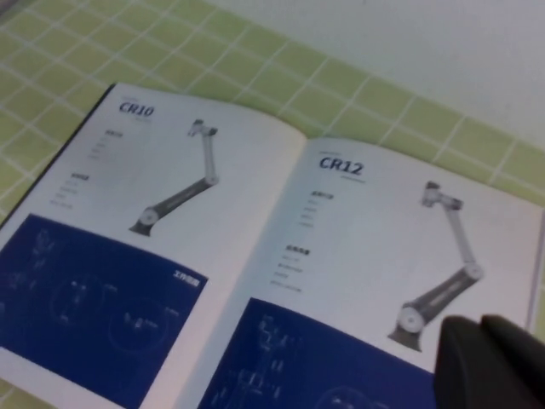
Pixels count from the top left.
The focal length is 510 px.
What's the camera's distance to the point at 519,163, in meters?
Approx. 0.463 m
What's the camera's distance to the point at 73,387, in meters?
Approx. 0.359 m
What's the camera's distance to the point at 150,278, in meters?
Approx. 0.398 m
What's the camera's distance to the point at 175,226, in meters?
Approx. 0.421 m
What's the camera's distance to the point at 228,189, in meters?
Approx. 0.440 m
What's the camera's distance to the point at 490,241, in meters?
Approx. 0.411 m
